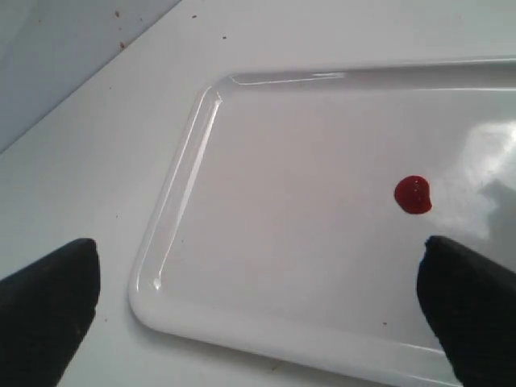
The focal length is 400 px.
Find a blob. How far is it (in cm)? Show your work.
Pixel: (413, 196)
Endpoints: (409, 176), (414, 214)
Size in pixels = √((414 − 409)² + (214 − 176)²) = 38 px
Actual size ≈ 2.3 cm
Distance from the camera = focal length × actual size ÷ size in pixels = 400 × 2.3 ÷ 38 = 24.2 cm
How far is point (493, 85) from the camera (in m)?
0.251
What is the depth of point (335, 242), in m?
0.228
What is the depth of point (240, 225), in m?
0.251
